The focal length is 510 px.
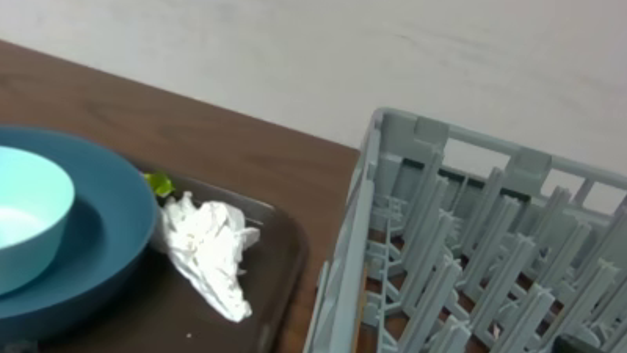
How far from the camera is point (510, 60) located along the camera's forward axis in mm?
556

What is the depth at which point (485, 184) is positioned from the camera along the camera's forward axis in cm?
47.9

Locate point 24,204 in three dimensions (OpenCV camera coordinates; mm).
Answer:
(-203, 20, 344)

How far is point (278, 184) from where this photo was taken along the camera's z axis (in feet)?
1.654

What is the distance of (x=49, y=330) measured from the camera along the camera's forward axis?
25.1cm

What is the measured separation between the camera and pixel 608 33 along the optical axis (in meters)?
0.529

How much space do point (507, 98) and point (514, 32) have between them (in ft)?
0.228

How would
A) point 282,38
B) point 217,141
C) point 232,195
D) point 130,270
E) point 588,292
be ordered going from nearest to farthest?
point 130,270 → point 588,292 → point 232,195 → point 217,141 → point 282,38

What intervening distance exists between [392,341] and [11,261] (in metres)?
0.231

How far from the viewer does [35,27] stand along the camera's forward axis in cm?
64.0

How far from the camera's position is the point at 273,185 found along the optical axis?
49.8 centimetres

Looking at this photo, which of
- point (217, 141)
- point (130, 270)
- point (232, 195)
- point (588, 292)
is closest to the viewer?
point (130, 270)

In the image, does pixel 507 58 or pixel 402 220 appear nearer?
pixel 402 220

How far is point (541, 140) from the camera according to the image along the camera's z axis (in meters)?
0.584

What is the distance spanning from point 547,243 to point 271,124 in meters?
0.332

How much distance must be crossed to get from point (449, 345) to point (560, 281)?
0.247 m

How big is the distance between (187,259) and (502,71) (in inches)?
15.74

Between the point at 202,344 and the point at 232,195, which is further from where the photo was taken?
the point at 232,195

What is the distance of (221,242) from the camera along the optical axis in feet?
1.134

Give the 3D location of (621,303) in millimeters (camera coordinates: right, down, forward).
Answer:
(251, 104, 425)

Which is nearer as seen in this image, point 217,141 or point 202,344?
point 202,344

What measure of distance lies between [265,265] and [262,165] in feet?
0.557

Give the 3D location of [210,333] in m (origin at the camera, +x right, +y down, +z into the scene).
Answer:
(-0.064, 0.098, 0.310)
